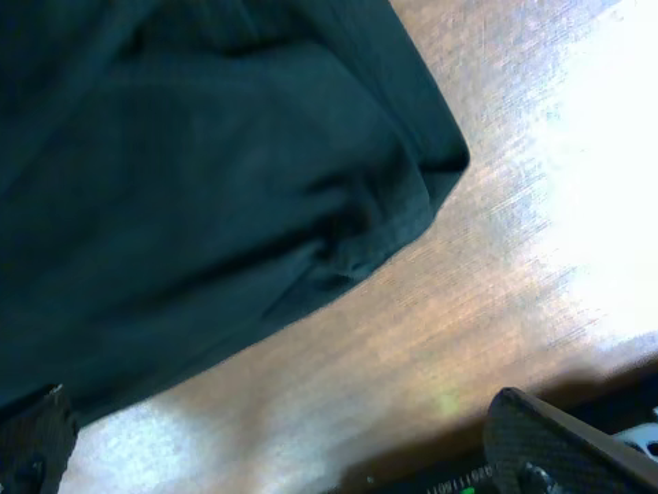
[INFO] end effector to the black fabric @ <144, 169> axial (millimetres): 145
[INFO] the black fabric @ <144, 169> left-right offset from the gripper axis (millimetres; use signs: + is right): -68
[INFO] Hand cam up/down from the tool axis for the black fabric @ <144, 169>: up
